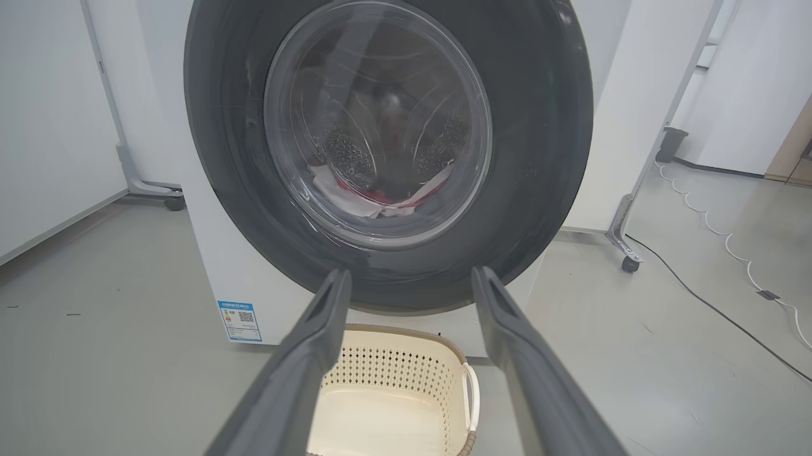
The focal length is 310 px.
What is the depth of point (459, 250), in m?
0.402
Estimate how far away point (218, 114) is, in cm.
36.0
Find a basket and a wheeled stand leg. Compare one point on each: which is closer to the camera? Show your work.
Basket: pixel (396, 407), depth ≈ 50.8 cm
Wheeled stand leg: pixel (632, 260), depth ≈ 97.4 cm
Comparison: 50.8 < 97.4
Closer: basket
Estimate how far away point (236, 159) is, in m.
0.385
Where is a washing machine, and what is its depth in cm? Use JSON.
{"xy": [382, 140], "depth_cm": 45.5}
